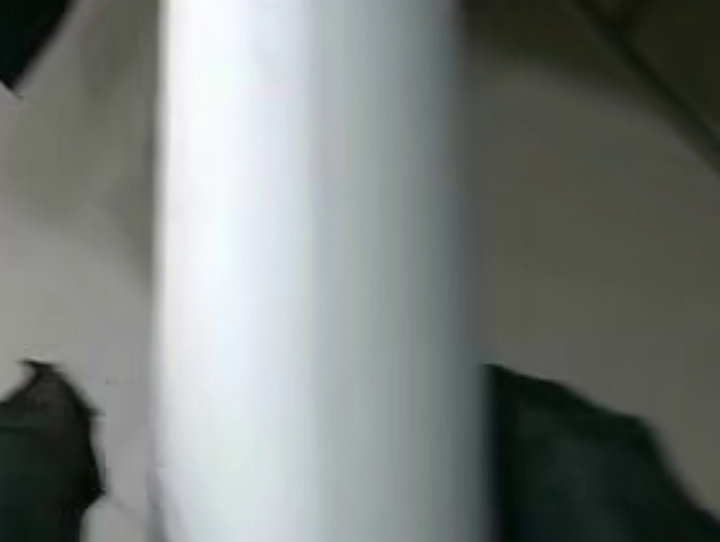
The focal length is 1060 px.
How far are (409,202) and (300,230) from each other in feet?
0.03

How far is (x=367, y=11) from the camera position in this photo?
9.9 cm

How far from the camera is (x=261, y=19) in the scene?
0.322ft

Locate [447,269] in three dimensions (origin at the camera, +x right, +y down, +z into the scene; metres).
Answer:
(0.007, 0.000, 0.094)

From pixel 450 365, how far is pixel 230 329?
0.02 meters

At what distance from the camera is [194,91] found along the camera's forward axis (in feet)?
0.33

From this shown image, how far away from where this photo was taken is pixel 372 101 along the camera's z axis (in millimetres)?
96

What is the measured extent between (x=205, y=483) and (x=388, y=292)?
0.072 ft

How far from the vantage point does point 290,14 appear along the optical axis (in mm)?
98

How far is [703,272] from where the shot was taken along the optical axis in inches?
38.01

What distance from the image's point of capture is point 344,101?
9.6 centimetres

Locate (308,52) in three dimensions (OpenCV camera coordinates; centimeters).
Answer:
(-0.5, -2.0, 9.7)

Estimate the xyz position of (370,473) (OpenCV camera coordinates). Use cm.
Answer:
(0.1, 1.6, 8.2)

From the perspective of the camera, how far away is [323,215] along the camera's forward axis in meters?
0.09

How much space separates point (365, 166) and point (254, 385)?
2.2cm

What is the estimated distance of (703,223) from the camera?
976 mm

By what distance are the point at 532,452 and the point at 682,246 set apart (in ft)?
3.05
